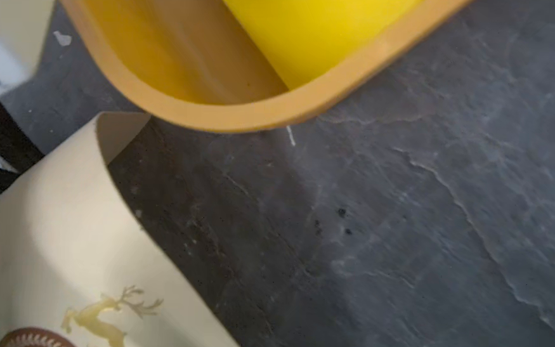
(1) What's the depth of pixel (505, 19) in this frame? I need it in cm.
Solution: 15.7 centimeters
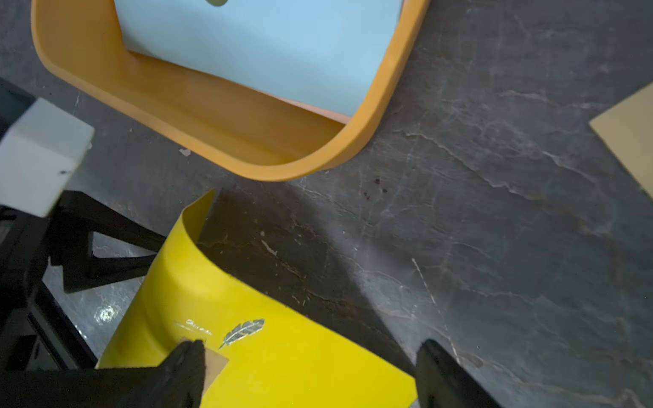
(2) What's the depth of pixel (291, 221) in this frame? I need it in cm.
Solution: 18.4 centimeters
